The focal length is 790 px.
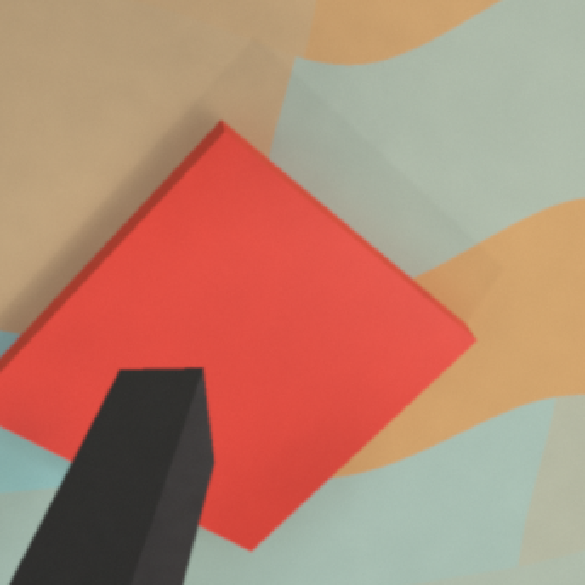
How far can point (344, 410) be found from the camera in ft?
0.572

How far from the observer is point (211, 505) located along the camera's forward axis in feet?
0.595

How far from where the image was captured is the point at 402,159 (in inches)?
6.04

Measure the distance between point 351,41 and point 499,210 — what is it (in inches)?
1.94

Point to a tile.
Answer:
(244, 313)

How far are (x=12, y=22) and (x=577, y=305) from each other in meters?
0.131

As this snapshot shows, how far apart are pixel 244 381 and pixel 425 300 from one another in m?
0.041

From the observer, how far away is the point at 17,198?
145 millimetres

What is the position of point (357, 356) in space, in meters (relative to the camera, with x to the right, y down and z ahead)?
(0.014, 0.013, 0.168)

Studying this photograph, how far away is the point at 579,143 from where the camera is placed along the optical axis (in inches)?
6.24

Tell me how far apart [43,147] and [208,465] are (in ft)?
0.214

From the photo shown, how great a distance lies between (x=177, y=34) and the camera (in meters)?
0.134

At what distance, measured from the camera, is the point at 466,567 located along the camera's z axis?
0.220 m

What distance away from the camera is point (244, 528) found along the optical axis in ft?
0.612

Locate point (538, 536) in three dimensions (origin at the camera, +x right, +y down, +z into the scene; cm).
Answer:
(6.8, 6.7, 21.9)
